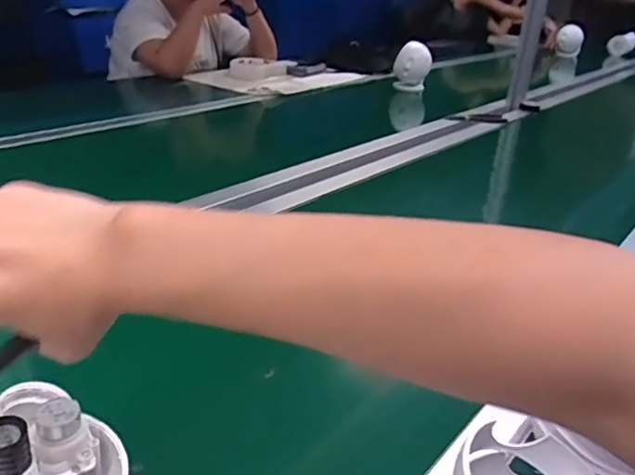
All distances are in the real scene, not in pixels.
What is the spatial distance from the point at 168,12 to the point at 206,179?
20.75 inches

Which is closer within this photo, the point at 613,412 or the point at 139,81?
the point at 613,412

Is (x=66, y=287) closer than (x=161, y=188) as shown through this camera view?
Yes

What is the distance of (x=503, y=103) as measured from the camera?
64.45 inches

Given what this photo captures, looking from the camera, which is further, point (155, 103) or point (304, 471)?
point (155, 103)

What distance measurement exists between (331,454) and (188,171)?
1.591m

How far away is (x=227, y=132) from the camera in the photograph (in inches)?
70.60

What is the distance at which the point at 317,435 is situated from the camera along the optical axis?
46.7cm

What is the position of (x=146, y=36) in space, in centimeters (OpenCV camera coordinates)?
(-51.9, -60.9, 175.4)

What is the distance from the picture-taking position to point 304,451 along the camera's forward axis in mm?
471

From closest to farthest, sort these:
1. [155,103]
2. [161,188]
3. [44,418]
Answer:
1. [44,418]
2. [155,103]
3. [161,188]

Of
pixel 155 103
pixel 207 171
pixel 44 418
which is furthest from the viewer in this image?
pixel 207 171

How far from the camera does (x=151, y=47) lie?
5.349ft

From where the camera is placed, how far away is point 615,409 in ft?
0.579

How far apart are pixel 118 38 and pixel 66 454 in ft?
5.634

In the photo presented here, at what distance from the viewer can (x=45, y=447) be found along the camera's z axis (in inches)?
12.90

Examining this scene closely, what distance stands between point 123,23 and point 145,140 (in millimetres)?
414

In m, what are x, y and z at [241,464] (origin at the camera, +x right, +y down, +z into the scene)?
(-0.063, 0.188, 0.478)

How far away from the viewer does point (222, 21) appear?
6.321 feet

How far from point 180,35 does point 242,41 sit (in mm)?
381

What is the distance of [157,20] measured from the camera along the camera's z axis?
1.768 meters

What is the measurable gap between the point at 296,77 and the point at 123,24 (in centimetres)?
55.4

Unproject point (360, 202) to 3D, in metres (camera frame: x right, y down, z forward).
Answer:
(0.139, -0.112, 1.866)
